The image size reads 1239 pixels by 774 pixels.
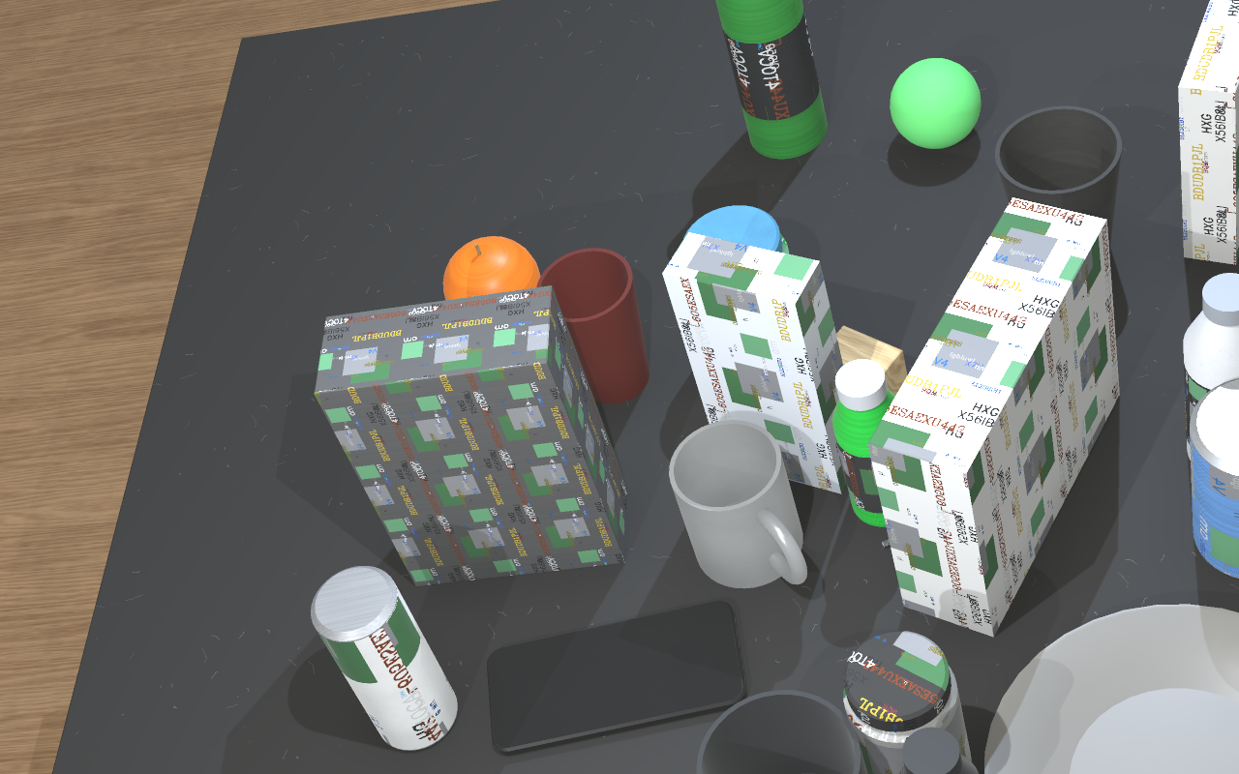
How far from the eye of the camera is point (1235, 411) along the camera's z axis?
118.6 centimetres

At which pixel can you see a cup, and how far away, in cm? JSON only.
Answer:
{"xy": [1062, 161], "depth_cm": 141.8}

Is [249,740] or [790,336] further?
[249,740]

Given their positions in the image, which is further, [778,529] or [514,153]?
[514,153]

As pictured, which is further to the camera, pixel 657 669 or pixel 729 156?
pixel 729 156

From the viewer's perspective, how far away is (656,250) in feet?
5.021

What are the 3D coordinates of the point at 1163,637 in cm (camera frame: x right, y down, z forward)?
(31.8, 14.6, 121.1)

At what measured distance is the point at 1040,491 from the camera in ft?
4.121

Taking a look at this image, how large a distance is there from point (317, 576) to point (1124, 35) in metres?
0.722

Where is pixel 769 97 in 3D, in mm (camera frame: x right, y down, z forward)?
(109, -212, 1515)

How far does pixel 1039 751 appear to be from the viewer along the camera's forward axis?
1.188 metres

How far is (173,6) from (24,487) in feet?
3.078

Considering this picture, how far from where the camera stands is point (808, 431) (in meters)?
1.309

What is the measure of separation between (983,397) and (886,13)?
1.856 feet

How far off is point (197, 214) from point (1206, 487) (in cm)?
85.4

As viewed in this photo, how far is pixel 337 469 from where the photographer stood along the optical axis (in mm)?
1463

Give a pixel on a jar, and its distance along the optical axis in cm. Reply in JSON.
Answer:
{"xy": [899, 697], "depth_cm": 111.9}

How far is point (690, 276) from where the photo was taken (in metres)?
1.242

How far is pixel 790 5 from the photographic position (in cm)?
146.3
